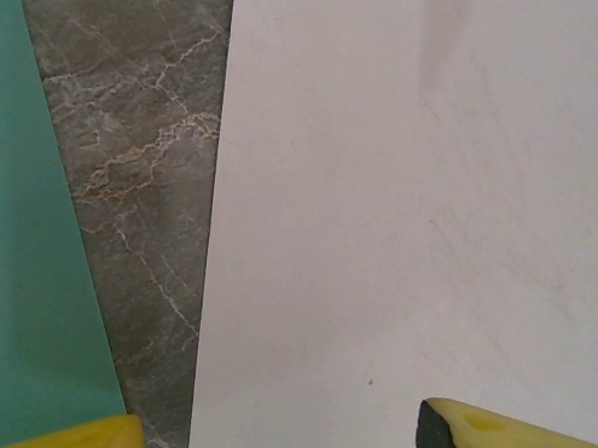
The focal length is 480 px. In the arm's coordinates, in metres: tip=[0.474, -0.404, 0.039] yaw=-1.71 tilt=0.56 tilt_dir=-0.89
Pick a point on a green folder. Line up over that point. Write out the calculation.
Green folder: at (1, 353)
Spot straight below the gripper: (252, 397)
Offset right in the image ≈ -0.051 m
Offset up in the image ≈ 0.016 m
Image right, in the arm's axes = (cos(yaw), sin(yaw)) = (cos(-1.71), sin(-1.71)) = (-0.139, -0.990)
Image up, in the arm's axes = (-sin(yaw), cos(yaw)) = (0.990, -0.139)
Move = offset right × image right + offset up × image up = -0.051 × (-0.139, -0.990) + 0.016 × (0.990, -0.139) = (0.023, 0.048) m
Goal = tip + move = (0.474, -0.404) + (0.023, 0.048) = (0.497, -0.356) m
Length of the move = √(0.023² + 0.048²) = 0.053 m
Lined up before the move (within 0.02 m)? 0.053 ≥ 0.02, so no
